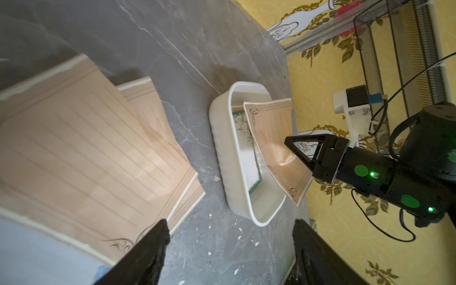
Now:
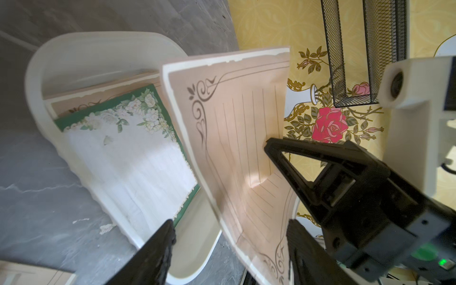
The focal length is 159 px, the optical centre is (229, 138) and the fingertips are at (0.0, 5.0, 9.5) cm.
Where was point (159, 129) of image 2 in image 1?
[246, 135]
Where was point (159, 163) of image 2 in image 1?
[243, 156]
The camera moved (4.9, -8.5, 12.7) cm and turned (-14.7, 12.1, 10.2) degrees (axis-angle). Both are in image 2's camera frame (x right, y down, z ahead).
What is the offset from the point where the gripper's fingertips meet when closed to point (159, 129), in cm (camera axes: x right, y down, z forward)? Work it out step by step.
Match in image 1: (246, 135)
Lens distortion: small
Corrected for the turn = (246, 135) rotated by (14.7, -12.1, -10.2) degrees = (208, 93)
Disparity in x = 208 - 159 = 49 px
Pixels from centre = 208 - 229 = -21 px
Depth = (focal length * move right - pixels from centre * move ahead) / disparity = (159 * 4.9 - (-21) * 12.7) / 49 = (779.1 - (-266.7)) / 49 = 1045.8 / 49 = 21.3 cm
Right of the camera: about -9.3 cm
Down from the camera: about -1.0 cm
From the fingertips = (right, down, depth) - fingertips = (-9.3, -1.0, 21.3) - (0.0, 5.0, 9.5) = (-9.3, -6.0, 11.8) cm
Is that point where the fingertips would close? no
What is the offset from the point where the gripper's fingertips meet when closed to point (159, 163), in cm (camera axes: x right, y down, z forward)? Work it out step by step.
Match in image 1: (243, 156)
Lens distortion: small
Corrected for the turn = (243, 156) rotated by (14.7, -12.1, -10.2) degrees = (209, 115)
Disparity in x = 209 - 159 = 50 px
Pixels from centre = 209 - 229 = -20 px
Depth = (focal length * move right - pixels from centre * move ahead) / disparity = (159 * 4.9 - (-20) * 12.7) / 50 = (779.1 - (-254)) / 50 = 1033.1 / 50 = 20.7 cm
Right of the camera: about -9.0 cm
Down from the camera: about 3.1 cm
From the fingertips = (right, down, depth) - fingertips = (-9.0, 3.1, 20.7) - (0.0, 5.0, 9.5) = (-9.0, -1.9, 11.2) cm
Is that point where the fingertips would close? no
